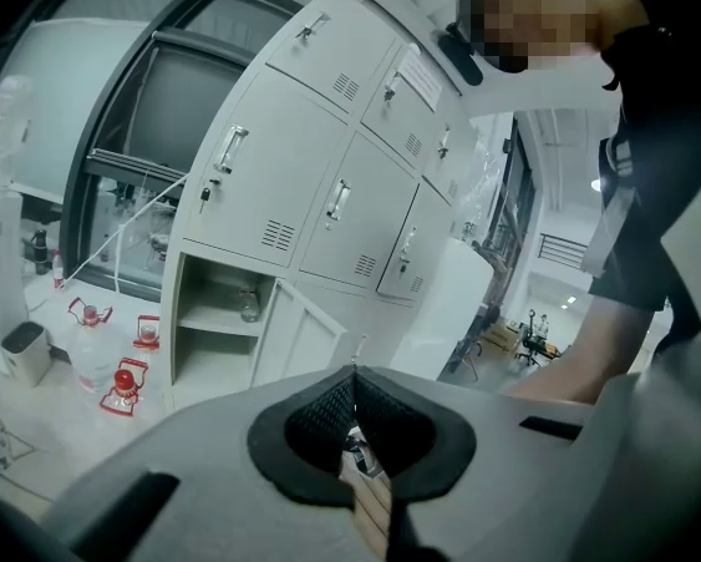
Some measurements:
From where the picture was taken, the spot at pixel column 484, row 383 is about 2.042 m away.
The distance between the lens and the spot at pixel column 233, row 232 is 0.386 m.
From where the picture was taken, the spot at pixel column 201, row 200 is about 0.326 m away.
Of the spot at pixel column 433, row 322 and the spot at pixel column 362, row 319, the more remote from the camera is the spot at pixel column 433, row 322.
